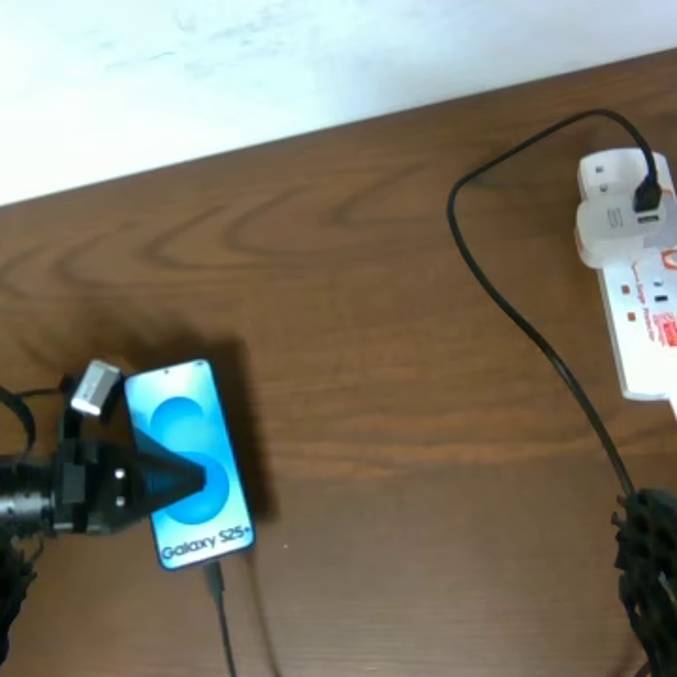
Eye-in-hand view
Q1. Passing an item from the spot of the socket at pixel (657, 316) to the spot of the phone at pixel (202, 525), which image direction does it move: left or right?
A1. Left

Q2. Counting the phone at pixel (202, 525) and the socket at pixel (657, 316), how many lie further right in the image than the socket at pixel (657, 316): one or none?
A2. None

